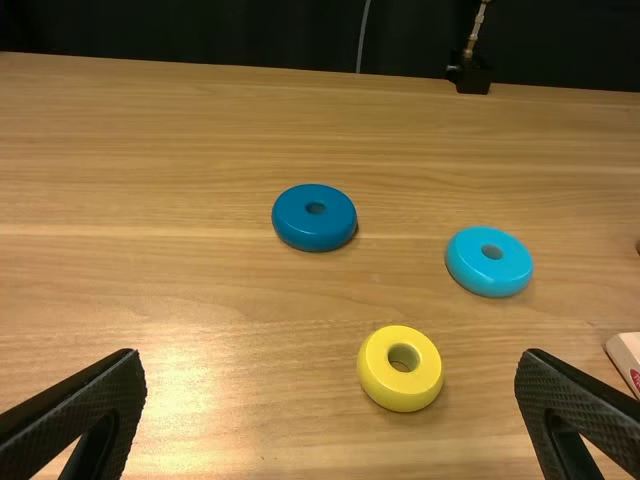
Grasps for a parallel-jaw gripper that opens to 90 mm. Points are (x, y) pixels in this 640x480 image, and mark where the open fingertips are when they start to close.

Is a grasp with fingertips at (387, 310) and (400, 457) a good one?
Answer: Yes

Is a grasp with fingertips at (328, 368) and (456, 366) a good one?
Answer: Yes

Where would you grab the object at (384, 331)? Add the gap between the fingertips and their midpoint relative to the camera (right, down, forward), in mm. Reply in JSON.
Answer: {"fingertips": [[342, 346], [455, 404]], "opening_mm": 69, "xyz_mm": [42, 78, 224]}

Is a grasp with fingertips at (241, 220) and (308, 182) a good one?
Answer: No

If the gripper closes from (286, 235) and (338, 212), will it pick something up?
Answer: No

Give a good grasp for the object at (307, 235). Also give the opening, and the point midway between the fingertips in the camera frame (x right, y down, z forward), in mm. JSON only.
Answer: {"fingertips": [[258, 217], [368, 228]], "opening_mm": 88, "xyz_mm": [-8, -12, 314]}

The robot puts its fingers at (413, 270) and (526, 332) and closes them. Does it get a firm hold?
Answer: No

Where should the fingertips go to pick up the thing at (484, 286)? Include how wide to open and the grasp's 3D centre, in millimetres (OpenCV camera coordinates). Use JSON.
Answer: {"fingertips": [[434, 242], [540, 294]], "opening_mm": 83, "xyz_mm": [122, 22, 295]}

